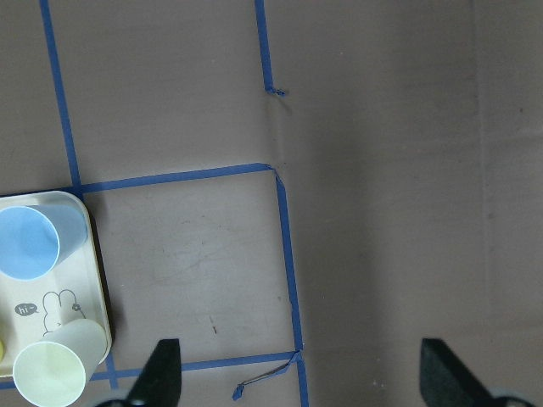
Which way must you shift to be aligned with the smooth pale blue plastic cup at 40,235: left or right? left
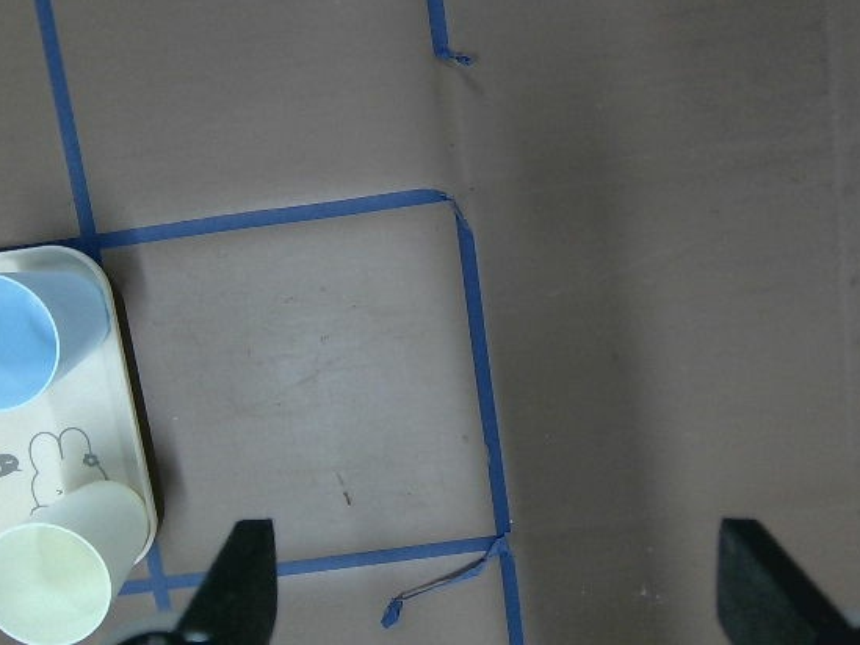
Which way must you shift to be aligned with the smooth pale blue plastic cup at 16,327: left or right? left
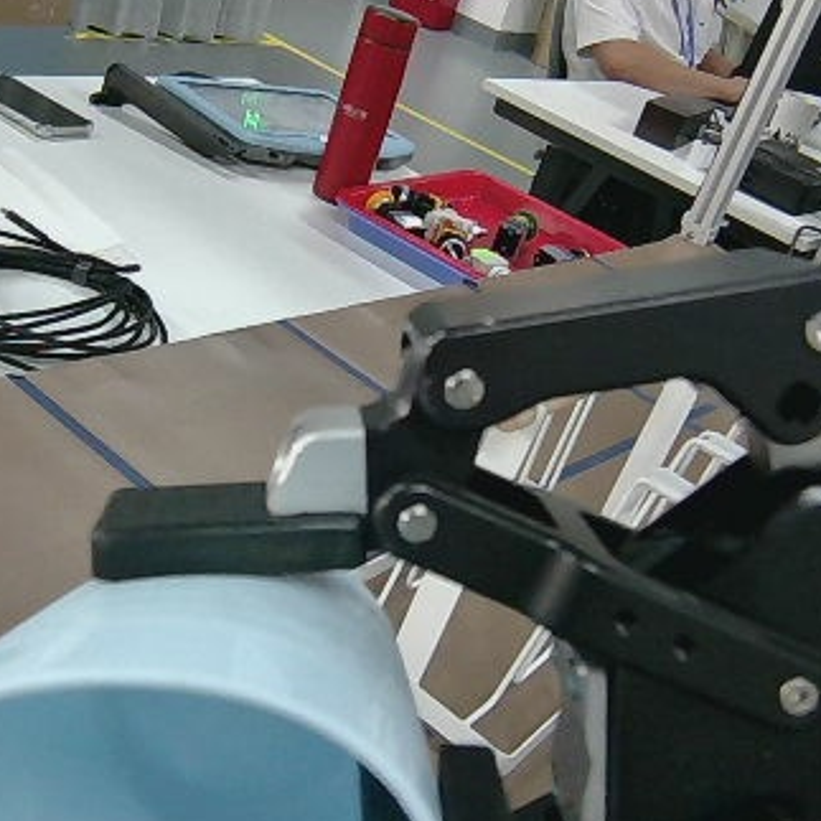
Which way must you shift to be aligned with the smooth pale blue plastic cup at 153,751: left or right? left
